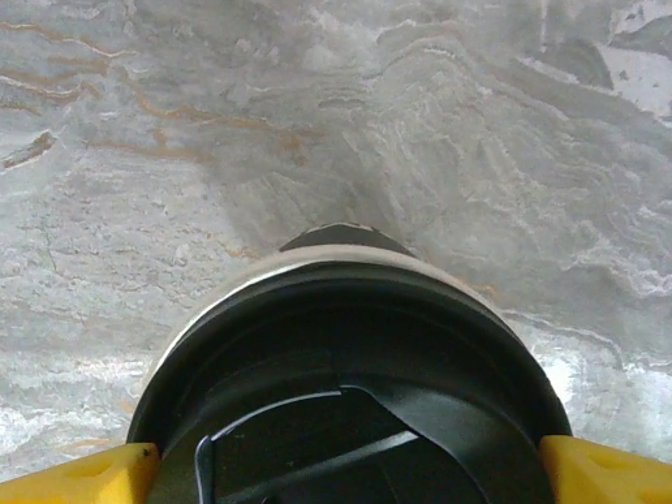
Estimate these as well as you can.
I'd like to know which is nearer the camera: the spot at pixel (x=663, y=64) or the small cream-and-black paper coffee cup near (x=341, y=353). the small cream-and-black paper coffee cup near (x=341, y=353)
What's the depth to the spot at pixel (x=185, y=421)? approx. 8.7 cm
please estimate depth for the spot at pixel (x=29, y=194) approx. 20.6 cm
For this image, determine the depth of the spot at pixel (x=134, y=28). approx. 19.2 cm
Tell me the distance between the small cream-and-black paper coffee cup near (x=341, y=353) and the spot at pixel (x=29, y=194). approx. 18.1 cm
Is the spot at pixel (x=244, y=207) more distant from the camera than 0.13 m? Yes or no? yes
